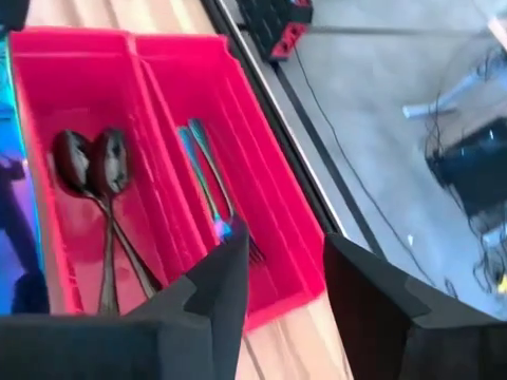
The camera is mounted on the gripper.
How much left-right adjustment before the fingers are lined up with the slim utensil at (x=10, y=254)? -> 4.2 in to the left, more or less.
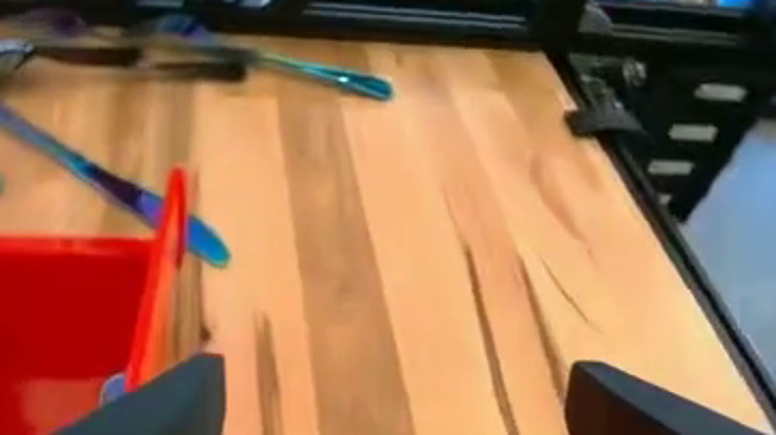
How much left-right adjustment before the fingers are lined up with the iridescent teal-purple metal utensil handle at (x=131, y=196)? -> 5.1 in to the left, more or less.
